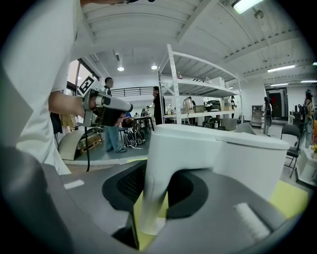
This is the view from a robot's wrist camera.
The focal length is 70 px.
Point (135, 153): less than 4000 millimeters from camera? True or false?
true
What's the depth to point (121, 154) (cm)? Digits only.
152.6
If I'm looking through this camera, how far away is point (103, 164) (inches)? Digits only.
48.3
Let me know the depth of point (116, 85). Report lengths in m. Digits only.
6.189
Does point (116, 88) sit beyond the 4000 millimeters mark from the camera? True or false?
true
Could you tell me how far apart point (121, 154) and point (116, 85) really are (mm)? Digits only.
7092
